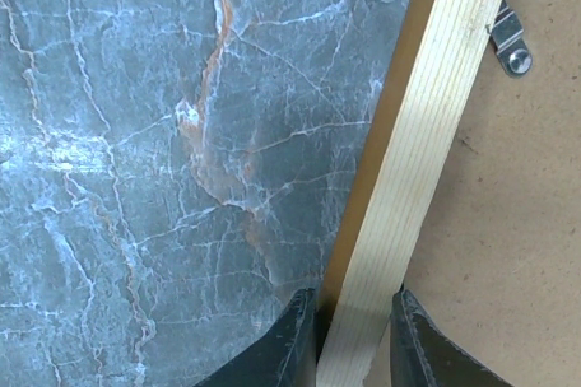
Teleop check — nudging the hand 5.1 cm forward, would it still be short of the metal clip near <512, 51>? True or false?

false

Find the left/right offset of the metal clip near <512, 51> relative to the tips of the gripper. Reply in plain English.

The arm's lateral step to align the jaws with the metal clip near <512, 51> is 3.8 cm right.

